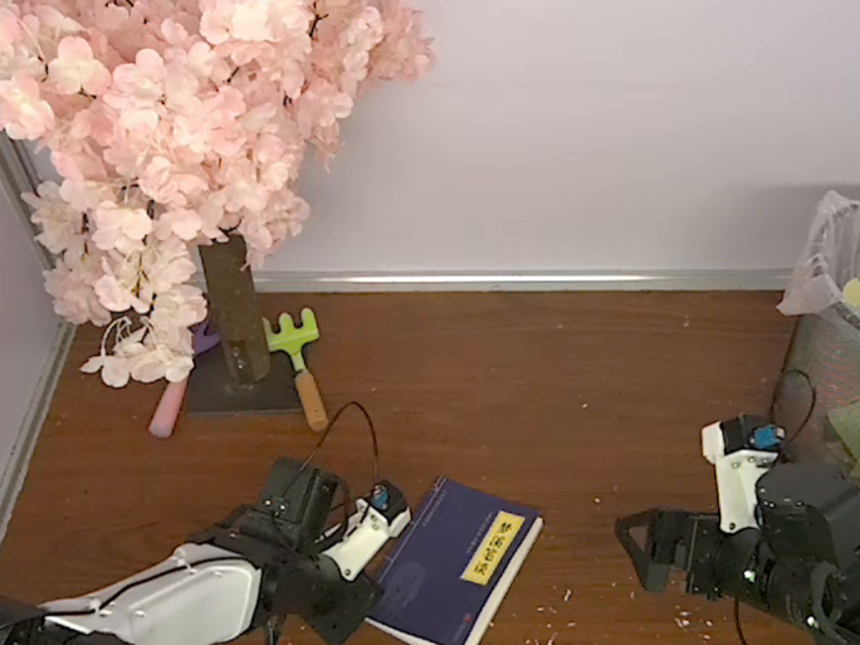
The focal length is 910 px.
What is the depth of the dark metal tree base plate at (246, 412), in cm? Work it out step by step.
Endpoints: (190, 414), (301, 410)
Real span ≈ 13.7 cm
Apparent span = √((301 − 190)² + (414 − 410)²) = 111 px
Depth = focal length × real span ÷ apparent span = 910 × 13.7 ÷ 111 = 112.3 cm
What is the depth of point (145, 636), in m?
0.532
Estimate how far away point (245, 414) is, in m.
1.105
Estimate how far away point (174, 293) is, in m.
0.769
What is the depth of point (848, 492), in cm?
58.7
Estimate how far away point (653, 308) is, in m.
1.224
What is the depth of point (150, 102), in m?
0.599
